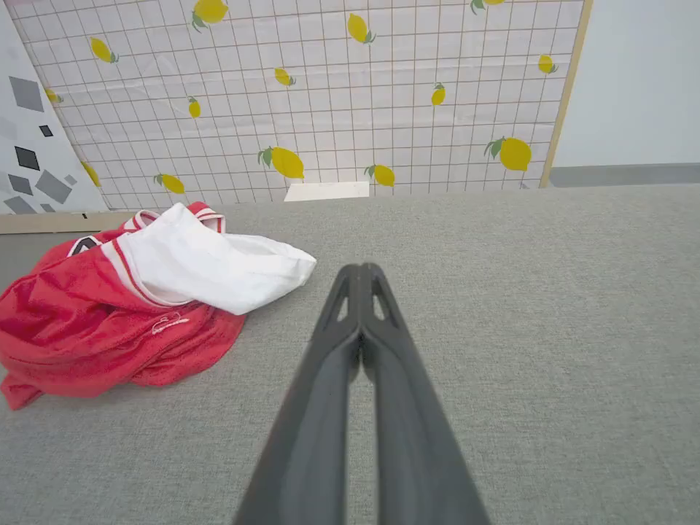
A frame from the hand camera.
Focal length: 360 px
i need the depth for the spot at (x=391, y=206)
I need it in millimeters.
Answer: 429
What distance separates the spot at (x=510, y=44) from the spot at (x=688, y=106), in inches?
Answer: 26.1
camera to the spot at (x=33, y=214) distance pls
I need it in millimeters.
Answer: 1083
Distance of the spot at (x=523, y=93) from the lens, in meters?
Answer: 0.799
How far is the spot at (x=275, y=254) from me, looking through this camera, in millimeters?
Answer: 283
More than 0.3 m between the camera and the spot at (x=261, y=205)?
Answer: Yes.
